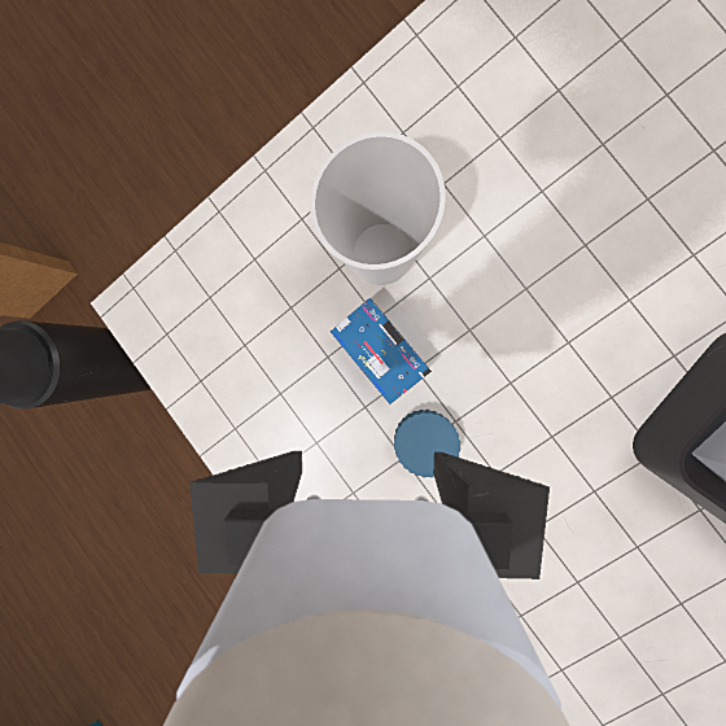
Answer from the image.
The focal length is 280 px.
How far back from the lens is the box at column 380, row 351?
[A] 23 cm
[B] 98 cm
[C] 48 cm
[A]

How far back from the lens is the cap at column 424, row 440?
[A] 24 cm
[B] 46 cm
[A]

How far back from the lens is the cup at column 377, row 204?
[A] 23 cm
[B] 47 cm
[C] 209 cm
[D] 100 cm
[A]

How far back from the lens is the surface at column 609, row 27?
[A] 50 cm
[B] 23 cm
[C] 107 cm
[B]

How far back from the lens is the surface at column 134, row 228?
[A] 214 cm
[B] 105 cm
[B]

